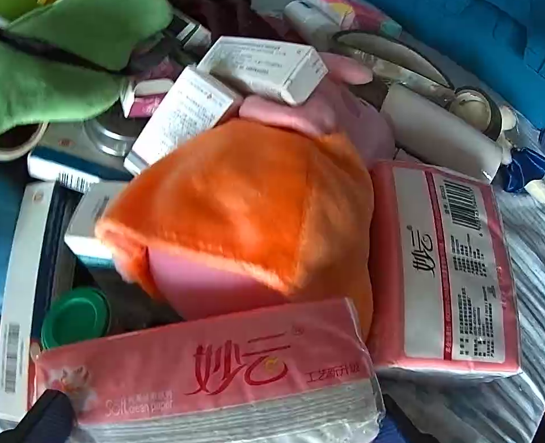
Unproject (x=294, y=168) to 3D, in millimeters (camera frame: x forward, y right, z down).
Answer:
(132, 8, -20)

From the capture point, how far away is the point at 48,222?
16.1 cm

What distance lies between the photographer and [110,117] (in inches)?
6.51

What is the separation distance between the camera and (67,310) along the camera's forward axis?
0.444ft

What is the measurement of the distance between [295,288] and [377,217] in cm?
5.9

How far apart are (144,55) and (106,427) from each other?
172 millimetres

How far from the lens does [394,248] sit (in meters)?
0.139

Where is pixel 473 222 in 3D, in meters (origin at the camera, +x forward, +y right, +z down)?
(0.149, 0.097, -0.004)

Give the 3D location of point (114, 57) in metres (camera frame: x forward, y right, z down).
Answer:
(0.147, -0.073, -0.086)

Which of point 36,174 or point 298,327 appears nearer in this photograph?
point 298,327

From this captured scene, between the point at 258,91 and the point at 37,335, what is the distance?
0.156 metres

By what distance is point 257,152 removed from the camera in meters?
0.136

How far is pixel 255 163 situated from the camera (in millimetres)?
133

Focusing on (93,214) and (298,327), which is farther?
(93,214)

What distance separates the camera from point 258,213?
12.3 centimetres

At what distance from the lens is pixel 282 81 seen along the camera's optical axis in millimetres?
138

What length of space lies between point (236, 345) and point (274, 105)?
0.099m

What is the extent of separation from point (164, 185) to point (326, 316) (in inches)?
3.02

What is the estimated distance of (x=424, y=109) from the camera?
0.196 m

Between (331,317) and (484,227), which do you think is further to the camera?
(484,227)

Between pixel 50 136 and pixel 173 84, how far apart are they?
0.243ft
